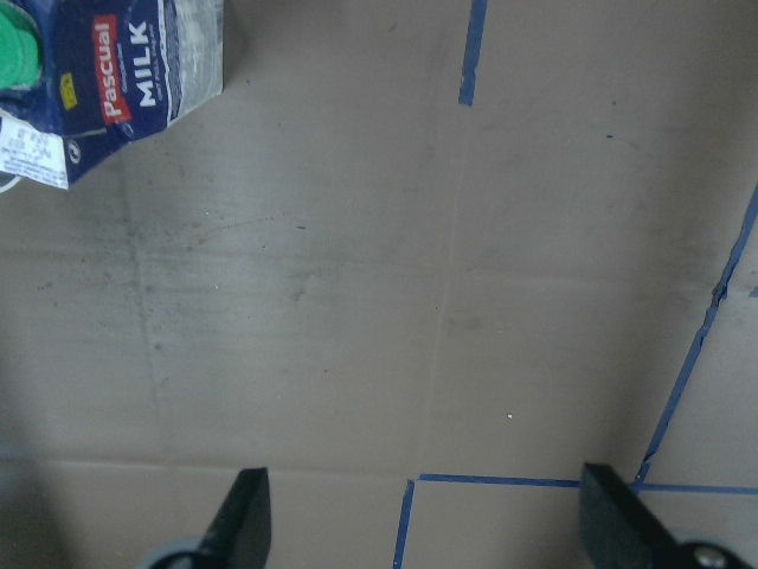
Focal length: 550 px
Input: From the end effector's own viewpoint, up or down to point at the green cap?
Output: up
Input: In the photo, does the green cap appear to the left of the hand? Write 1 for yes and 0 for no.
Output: 1
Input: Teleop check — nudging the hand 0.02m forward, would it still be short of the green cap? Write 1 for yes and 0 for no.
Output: 1
